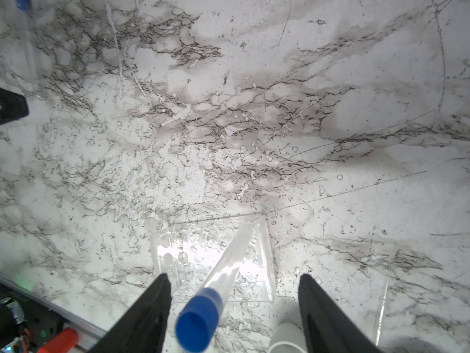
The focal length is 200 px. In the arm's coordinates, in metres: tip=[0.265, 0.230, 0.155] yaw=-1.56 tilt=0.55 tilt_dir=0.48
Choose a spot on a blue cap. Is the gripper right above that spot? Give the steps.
Blue cap: at (197, 323)
Where the gripper would land: (266, 220)
Error right in the picture ~ -0.013 m
Error up in the picture ~ -0.011 m
Picture right, in the arm's axes = (cos(yaw), sin(yaw)) = (cos(-1.56), sin(-1.56)) = (0.011, -1.000)
Picture up, in the arm's axes = (-sin(yaw), cos(yaw)) = (1.000, 0.011)
Move = error right * picture right + error up * picture up = -0.013 * (0.011, -1.000) + (-0.011) * (1.000, 0.011) = (-0.011, 0.013) m
Goal = tip + move = (0.265, 0.230) + (-0.011, 0.013) = (0.254, 0.243) m
Length of the move = sqrt((-0.011)**2 + 0.013**2) = 0.017 m
Lined up (within 0.02 m)? 0.017 < 0.02, so yes
